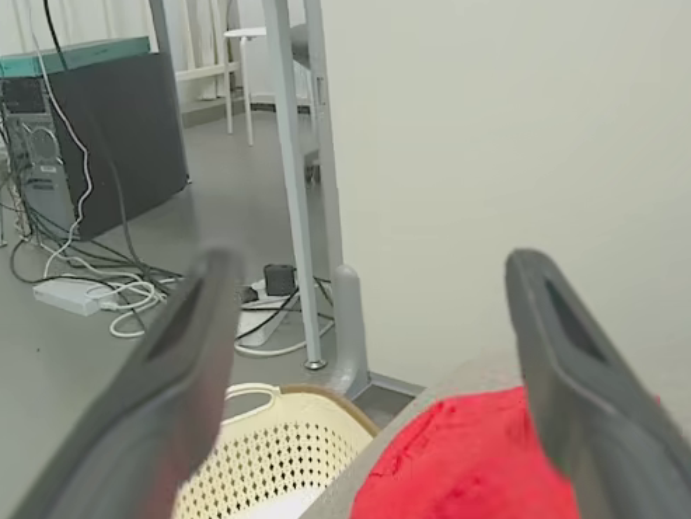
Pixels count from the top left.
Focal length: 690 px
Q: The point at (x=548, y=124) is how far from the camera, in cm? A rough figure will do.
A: It's roughly 74 cm from the lens.
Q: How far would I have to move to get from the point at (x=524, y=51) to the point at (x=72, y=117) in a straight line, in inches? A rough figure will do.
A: 56 in or so.
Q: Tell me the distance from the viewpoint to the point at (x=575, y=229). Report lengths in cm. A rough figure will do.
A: Looks like 77 cm.
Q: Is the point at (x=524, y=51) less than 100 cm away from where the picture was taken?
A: Yes.
